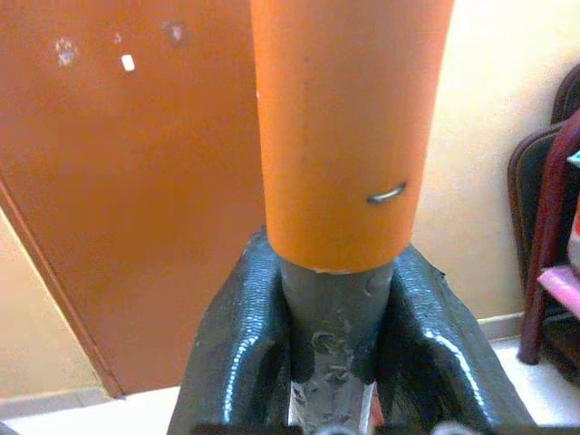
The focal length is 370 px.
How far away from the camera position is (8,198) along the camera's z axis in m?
0.87

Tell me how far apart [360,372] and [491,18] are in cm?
94.5

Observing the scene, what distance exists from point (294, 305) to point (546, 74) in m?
1.02

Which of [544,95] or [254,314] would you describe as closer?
[254,314]

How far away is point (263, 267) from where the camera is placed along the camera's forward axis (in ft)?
0.23

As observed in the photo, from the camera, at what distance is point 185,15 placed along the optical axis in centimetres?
76.0

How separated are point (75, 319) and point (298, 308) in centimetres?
119.4

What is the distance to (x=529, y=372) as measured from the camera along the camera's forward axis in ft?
3.37

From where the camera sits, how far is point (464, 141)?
88.5cm

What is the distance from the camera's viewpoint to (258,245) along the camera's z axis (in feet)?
0.25

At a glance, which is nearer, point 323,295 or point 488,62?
point 323,295

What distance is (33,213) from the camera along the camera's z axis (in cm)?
90.9

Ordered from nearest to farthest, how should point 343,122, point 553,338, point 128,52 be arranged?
point 343,122 → point 128,52 → point 553,338

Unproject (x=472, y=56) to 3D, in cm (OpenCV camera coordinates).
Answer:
(39.5, -35.7, 81.4)

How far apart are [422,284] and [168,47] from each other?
2.815ft

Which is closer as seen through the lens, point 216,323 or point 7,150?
point 216,323

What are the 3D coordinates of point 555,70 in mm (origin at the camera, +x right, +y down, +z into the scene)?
(591, -333, 831)

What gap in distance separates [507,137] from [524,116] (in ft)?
0.19

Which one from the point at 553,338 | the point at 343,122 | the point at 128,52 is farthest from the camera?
the point at 553,338

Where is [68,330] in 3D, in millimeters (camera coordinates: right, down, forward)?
(-659, 328, 1069)

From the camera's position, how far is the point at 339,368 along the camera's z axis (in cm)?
7.1

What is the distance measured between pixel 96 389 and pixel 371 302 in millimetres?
1387

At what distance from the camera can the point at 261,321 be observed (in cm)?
6.0
